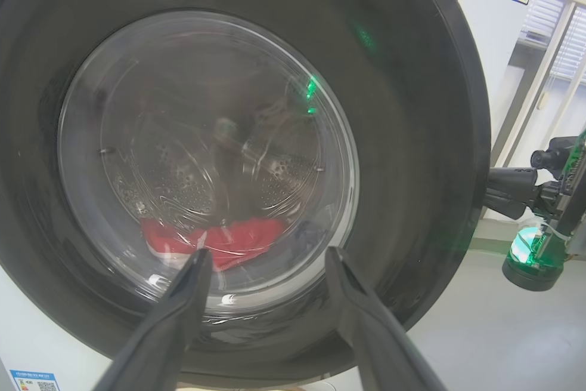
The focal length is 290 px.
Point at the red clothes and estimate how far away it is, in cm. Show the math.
Pixel: (227, 236)
Endpoints: (149, 245), (272, 243)
Span in pixels = √((272 − 149)² + (245 − 243)²) = 123 px
True span ≈ 16.3 cm
Distance from the camera = focal length × true span ÷ span in pixels = 290 × 16.3 ÷ 123 = 38.4 cm
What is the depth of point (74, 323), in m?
0.33
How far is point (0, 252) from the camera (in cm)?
28.4
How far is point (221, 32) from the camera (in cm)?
25.3
